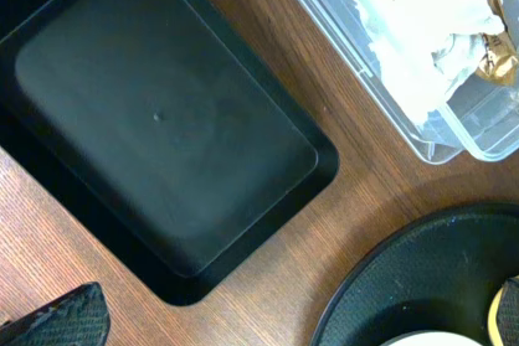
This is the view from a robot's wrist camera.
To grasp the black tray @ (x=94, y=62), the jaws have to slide left.
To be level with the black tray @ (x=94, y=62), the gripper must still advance 264 mm.
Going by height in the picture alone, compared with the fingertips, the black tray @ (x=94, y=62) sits higher.
